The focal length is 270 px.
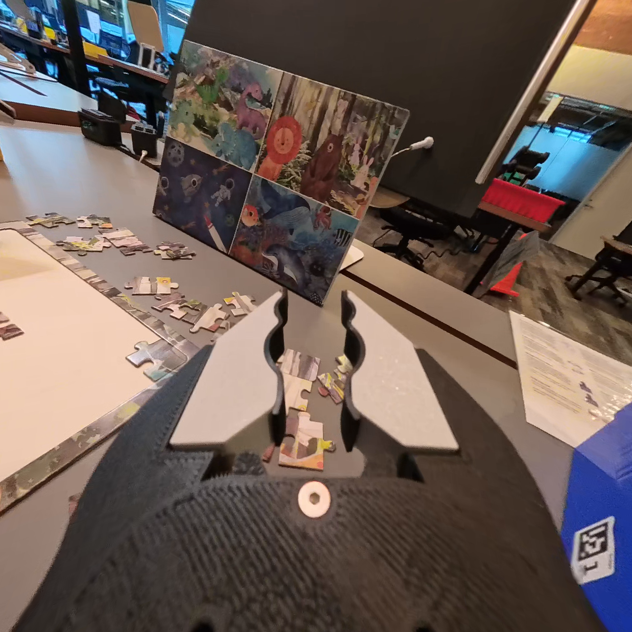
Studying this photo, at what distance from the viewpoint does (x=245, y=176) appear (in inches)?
13.30

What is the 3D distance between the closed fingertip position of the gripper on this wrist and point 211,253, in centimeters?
26.4

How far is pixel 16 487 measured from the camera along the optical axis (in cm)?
13.3

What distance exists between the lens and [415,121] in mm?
290

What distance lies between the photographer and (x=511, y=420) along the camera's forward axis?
0.268m

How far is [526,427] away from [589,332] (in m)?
3.174

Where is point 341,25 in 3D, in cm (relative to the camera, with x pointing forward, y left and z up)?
(30.2, -2.9, 33.0)

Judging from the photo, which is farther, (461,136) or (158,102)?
(158,102)

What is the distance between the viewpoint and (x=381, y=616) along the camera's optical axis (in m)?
0.038

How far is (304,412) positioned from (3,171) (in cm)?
55.4

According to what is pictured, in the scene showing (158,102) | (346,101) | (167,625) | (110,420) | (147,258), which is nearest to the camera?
(167,625)

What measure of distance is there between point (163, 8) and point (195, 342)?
7.854 m

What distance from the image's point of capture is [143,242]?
1.115 ft

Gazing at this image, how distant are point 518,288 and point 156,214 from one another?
11.539ft

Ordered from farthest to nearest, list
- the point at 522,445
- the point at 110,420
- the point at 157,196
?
the point at 157,196, the point at 522,445, the point at 110,420

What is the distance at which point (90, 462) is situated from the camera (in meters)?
0.151

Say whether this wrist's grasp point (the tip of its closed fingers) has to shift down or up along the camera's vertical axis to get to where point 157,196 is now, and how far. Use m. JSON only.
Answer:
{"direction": "up", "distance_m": 0.162}

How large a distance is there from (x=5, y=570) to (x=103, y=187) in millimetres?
500

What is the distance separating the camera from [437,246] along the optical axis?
10.800ft

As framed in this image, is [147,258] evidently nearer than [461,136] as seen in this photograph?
No

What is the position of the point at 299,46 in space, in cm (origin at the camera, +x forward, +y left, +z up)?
(32.0, 2.0, 32.5)

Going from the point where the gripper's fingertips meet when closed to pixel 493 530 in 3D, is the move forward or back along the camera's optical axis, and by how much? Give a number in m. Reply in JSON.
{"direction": "back", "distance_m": 0.107}

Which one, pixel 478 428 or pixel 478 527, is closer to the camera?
pixel 478 527

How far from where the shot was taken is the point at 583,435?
0.278 m

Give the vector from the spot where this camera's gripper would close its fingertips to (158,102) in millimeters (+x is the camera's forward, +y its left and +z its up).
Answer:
(2629, 1656, 2222)

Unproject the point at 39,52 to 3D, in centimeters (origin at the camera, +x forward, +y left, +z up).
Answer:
(285.5, 297.2, 283.7)

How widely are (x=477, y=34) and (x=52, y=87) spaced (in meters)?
1.212
